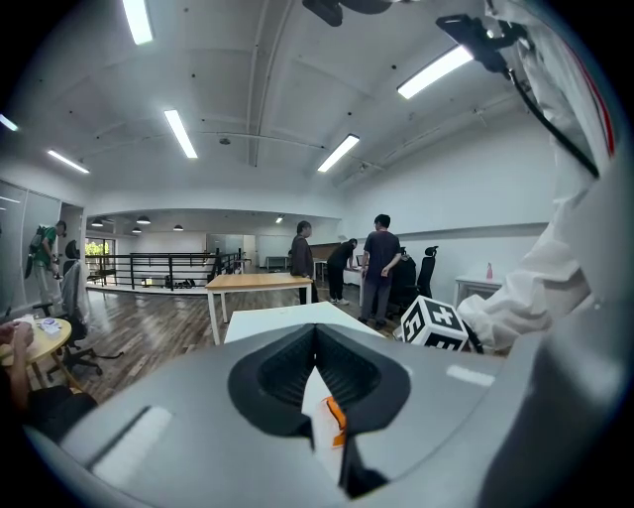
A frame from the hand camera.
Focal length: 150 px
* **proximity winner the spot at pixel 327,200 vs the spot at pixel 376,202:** spot at pixel 376,202
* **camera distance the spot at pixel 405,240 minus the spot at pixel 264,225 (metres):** -2.1
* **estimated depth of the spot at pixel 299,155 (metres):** 2.9
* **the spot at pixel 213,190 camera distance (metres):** 2.8
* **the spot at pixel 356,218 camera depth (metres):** 3.7
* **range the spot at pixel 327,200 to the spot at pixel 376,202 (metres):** 1.3
